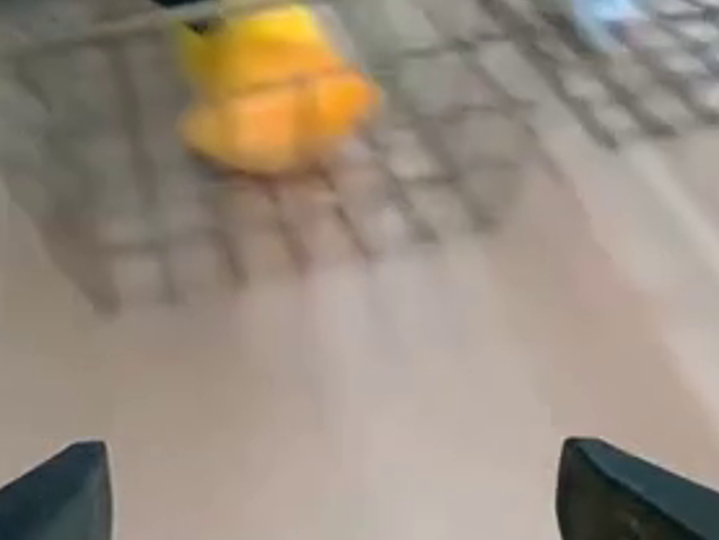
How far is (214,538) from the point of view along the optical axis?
0.24 meters

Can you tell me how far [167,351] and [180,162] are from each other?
113 mm

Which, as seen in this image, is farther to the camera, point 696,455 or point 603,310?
point 603,310

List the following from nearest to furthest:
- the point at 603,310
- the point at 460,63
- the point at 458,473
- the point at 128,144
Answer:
the point at 458,473, the point at 603,310, the point at 128,144, the point at 460,63

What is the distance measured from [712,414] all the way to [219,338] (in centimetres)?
16.4

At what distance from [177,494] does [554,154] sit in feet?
0.73

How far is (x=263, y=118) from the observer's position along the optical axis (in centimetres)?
35.1

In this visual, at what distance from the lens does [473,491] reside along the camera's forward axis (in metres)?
0.26

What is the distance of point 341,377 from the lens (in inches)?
11.43

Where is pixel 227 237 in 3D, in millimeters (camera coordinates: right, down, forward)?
(-54, -13, 342)

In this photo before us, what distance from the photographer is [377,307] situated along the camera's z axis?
0.32m

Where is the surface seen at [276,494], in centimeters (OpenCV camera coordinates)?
(-2.6, 6.9, 25.5)

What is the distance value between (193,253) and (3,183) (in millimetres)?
104

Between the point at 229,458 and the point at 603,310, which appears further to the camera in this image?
the point at 603,310

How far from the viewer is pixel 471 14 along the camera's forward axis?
1.558ft

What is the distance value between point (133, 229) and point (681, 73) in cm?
26.7

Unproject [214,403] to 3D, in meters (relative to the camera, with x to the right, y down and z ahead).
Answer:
(-0.049, 0.045, 0.280)

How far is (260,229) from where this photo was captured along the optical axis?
34.5 centimetres

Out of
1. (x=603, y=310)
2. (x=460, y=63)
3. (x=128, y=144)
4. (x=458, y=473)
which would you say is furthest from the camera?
(x=460, y=63)

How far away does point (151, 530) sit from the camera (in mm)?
244

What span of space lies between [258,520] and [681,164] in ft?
0.78

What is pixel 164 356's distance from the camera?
296mm

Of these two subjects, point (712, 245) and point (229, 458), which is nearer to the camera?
point (229, 458)
